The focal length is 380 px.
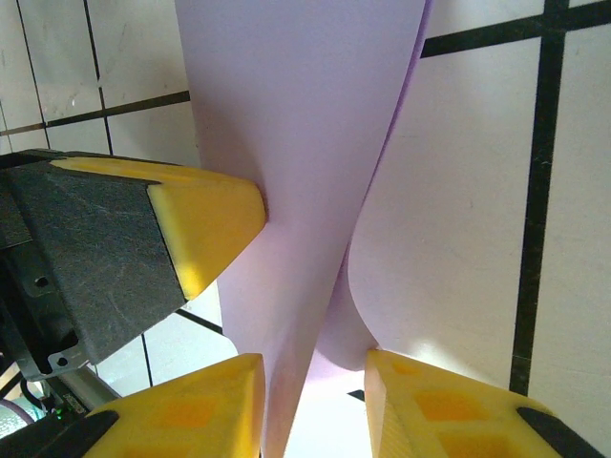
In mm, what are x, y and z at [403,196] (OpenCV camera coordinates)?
(25, -10, 97)

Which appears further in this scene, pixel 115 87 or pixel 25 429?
pixel 25 429

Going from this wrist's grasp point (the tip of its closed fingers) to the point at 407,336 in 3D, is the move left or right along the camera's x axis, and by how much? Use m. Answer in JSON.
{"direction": "right", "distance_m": 0.027}

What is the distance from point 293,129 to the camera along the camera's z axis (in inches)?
4.57

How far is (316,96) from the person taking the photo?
10.8 cm

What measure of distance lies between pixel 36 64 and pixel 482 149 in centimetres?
28.5

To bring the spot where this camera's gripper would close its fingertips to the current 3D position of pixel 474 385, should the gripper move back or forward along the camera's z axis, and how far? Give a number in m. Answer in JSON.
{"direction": "back", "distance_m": 0.023}

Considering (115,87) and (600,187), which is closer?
(600,187)

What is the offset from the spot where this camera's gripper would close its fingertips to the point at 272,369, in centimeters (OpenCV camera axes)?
(-1.5, 1.9, 5.4)

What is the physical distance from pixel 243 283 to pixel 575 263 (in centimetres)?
10.9

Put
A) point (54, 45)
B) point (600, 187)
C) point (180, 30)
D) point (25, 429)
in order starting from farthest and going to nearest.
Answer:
1. point (25, 429)
2. point (54, 45)
3. point (180, 30)
4. point (600, 187)

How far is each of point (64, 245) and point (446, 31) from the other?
0.348 feet

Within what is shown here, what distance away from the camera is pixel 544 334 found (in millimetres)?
82

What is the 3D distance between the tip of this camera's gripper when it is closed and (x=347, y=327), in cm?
2.9

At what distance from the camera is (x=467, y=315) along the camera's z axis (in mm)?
93

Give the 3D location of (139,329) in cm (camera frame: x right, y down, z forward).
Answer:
(-4.8, 2.8, 10.8)

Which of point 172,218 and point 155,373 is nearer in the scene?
point 172,218

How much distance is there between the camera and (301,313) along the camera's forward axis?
0.430 feet

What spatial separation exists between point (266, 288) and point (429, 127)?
82 millimetres

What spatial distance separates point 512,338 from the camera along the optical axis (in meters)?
0.087

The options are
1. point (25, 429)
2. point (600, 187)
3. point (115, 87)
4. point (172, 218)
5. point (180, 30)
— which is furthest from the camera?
point (25, 429)

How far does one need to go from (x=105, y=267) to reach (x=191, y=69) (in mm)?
83

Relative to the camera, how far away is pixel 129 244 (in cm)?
10.0

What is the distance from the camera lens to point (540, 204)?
0.077 m

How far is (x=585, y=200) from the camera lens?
7.2 cm

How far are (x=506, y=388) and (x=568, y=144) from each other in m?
0.058

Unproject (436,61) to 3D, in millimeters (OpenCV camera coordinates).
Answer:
(30, -39, 85)
